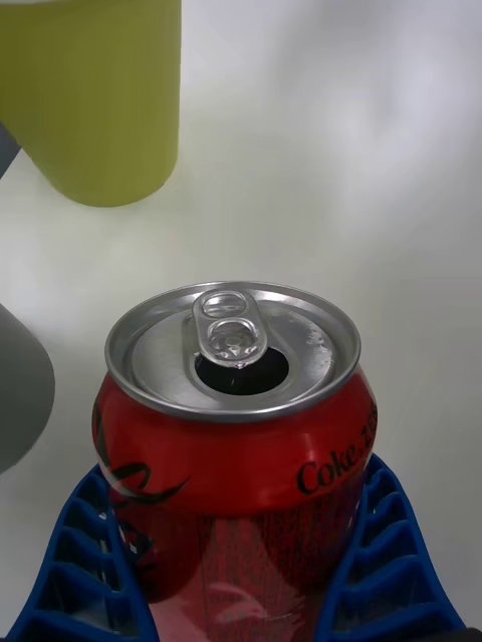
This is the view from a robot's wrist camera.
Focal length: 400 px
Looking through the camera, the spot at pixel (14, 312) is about 39.3 centimetres away.
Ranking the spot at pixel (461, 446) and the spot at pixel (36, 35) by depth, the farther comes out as the spot at pixel (461, 446).
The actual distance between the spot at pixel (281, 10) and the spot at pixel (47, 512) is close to 69.2 centimetres.
